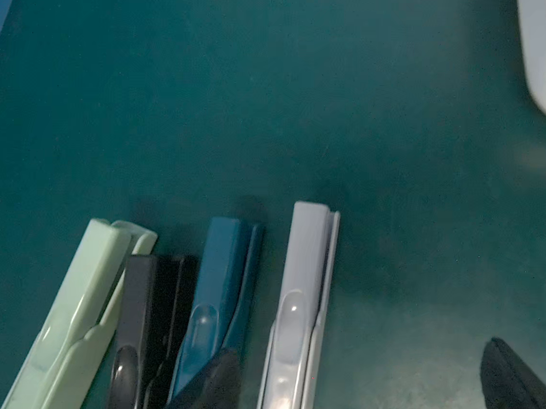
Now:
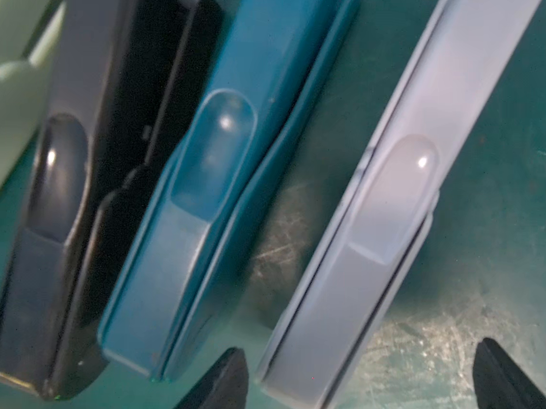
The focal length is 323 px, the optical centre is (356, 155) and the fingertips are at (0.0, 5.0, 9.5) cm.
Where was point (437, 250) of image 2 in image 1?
[344, 349]
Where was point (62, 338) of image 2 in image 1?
out of view
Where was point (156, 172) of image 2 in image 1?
[173, 361]
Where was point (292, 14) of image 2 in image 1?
[225, 258]
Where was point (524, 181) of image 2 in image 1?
[377, 287]
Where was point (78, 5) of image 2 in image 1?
[128, 290]
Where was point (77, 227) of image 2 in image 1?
[136, 406]
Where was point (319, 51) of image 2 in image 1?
[245, 265]
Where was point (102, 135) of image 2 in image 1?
[143, 349]
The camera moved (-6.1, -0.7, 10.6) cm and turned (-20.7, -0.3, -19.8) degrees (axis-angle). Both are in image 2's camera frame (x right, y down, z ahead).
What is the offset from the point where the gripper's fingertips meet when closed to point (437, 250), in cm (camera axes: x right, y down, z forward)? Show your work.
Same point in image 1: (344, 349)
Lens distortion: small
Without the rotation = (344, 349) rotated by (20.7, 0.3, 19.8) degrees = (309, 203)
Shift in x = 309 - 437 = -128 px
Pixels from centre = 309 - 356 = -47 px
Depth = (focal length · move right - pixels from centre · move ahead) / shift = (323 · (-6.1) - (-47) · 10.6) / (-128) = (-1970.3 - (-498.2)) / (-128) = -1472.1 / (-128) = 11.5 cm
Right of the camera ≈ 2.9 cm
Down from the camera ≈ 3.2 cm
Offset = (right, down, depth) - fingertips = (2.9, 3.2, 11.5) - (0.0, 5.0, 9.5) = (2.9, -1.8, 2.0) cm
Between the fingers? no
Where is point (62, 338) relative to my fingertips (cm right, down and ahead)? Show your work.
Same point in image 1: out of view, so can't triangulate
Depth by eye ≈ 9.8 cm
Right of the camera ≈ -8.9 cm
Down from the camera ≈ 5.2 cm
Offset = (right, down, depth) - fingertips = (-8.9, 5.2, 9.8) - (0.0, 5.0, 9.5) = (-8.9, 0.2, 0.3) cm
Between the fingers? no
